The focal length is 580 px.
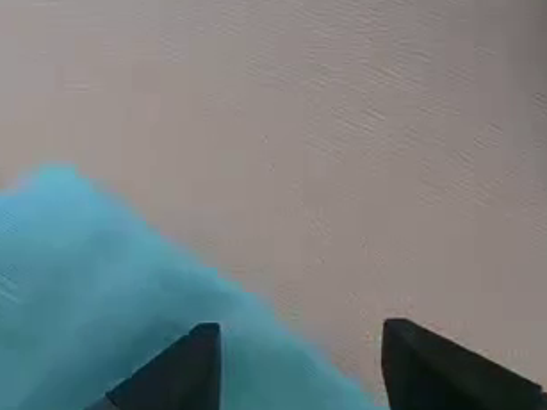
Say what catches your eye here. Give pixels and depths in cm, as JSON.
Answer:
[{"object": "napkin", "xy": [32, 332], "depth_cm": 11.9}]

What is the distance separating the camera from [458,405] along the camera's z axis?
7.4cm

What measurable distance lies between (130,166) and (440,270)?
81mm

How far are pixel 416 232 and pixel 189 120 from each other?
64 mm

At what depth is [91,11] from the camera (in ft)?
0.490

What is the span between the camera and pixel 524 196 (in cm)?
15.8

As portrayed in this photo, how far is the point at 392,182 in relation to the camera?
15.1 cm

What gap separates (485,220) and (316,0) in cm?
7.5

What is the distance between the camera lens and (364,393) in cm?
12.9

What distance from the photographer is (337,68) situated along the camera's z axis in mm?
159

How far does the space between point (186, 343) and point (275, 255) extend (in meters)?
0.051

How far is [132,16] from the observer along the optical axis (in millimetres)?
151

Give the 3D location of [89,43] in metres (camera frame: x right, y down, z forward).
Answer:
(-0.046, -0.040, 0.147)

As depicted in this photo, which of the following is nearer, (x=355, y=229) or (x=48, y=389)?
(x=48, y=389)

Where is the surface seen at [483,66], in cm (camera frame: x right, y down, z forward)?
(5.9, -3.9, 16.8)

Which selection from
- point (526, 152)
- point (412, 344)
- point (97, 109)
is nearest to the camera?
point (412, 344)

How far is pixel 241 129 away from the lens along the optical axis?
147 millimetres
